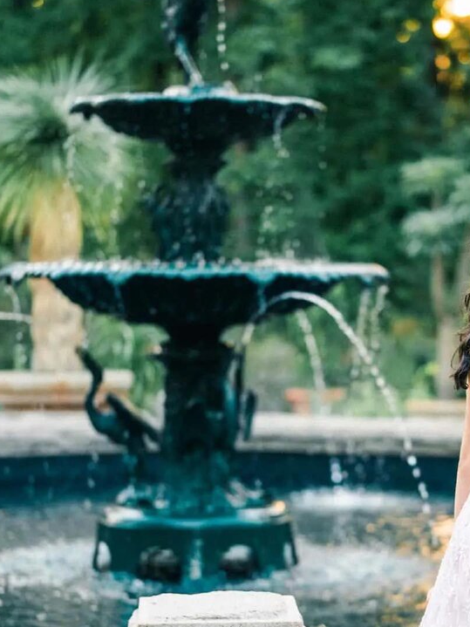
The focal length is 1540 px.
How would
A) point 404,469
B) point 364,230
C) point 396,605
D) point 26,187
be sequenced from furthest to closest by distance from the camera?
point 364,230 → point 26,187 → point 404,469 → point 396,605

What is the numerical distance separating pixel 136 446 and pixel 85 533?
1227 mm

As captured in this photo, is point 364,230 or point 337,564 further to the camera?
point 364,230

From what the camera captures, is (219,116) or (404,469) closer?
(219,116)

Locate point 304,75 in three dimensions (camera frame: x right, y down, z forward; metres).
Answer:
(0.90, -3.06, 19.87)

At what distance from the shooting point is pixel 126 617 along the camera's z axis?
267 inches

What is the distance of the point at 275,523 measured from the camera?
7645mm

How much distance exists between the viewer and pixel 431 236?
17697 millimetres

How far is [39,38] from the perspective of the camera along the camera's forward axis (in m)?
24.2

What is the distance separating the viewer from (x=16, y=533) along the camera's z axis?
8985 millimetres

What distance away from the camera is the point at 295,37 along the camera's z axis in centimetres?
1972

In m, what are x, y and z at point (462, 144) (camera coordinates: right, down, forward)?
(2.79, -2.08, 18.84)

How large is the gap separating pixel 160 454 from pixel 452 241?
33.8ft

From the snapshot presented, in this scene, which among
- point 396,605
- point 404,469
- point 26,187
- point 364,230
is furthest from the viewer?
point 364,230

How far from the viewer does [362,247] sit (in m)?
21.5

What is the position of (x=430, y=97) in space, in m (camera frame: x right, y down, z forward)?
(2.70, -2.99, 21.26)

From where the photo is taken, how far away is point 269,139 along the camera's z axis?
69.9 feet

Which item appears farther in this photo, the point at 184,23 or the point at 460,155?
the point at 460,155

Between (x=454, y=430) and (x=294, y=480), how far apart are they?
120 centimetres

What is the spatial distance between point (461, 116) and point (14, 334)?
789 cm

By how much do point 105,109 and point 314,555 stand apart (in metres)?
2.59

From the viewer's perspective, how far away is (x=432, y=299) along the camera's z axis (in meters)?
21.8

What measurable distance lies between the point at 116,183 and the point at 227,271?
380 inches
